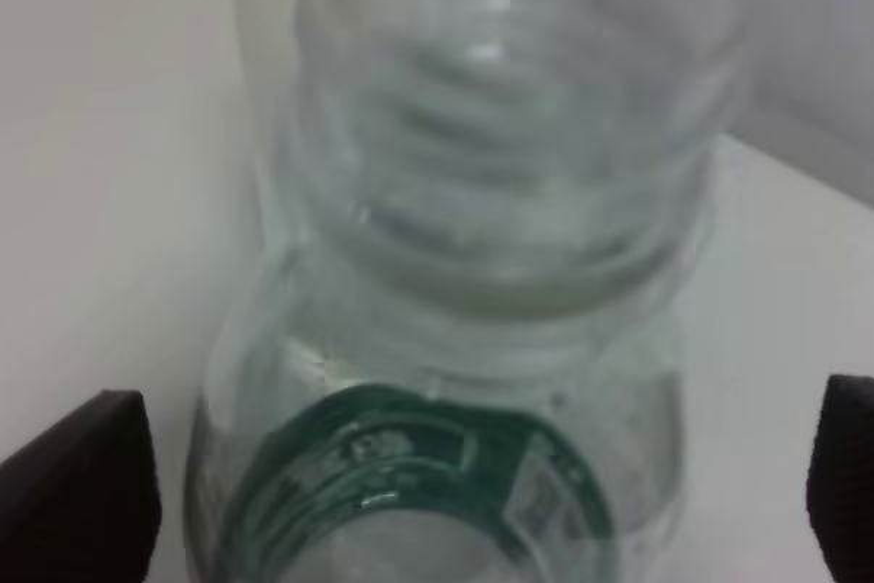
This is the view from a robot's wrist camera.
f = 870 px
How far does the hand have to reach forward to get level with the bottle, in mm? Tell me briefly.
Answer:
Approximately 247 mm.
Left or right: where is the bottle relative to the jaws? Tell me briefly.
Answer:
Right!
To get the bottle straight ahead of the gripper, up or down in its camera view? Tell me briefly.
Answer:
Up from the camera's view.
